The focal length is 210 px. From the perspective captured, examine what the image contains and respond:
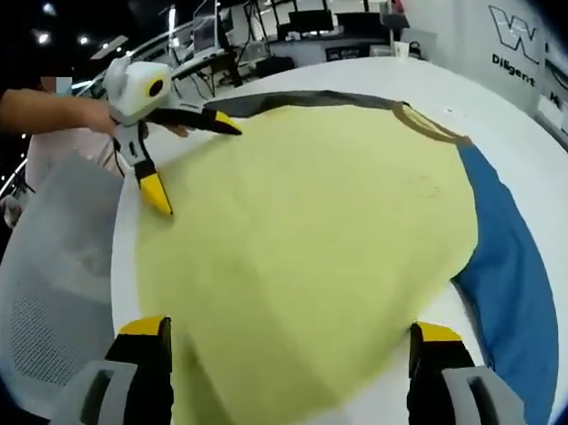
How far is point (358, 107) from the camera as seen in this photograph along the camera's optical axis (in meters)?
0.289

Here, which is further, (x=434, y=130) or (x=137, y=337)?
(x=434, y=130)

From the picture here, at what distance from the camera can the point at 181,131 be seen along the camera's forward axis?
283 mm

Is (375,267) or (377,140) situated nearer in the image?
(375,267)

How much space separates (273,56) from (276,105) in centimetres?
249.0

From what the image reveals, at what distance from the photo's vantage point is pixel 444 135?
8.26 inches

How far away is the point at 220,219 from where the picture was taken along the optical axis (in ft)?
0.633

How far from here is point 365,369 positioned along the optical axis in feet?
0.303

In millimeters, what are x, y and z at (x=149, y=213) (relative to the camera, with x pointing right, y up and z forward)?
(-172, 1, 229)

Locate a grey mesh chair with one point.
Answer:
[47,277]

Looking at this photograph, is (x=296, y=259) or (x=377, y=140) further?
(x=377, y=140)

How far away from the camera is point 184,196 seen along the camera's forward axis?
0.232 meters

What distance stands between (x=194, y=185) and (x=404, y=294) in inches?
9.62

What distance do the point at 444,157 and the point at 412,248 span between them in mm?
138

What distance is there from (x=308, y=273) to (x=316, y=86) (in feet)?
1.349

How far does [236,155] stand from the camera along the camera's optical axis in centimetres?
25.9

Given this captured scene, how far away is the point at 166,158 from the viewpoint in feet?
1.047

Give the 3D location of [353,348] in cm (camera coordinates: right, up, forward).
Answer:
(4.3, -8.2, 10.3)
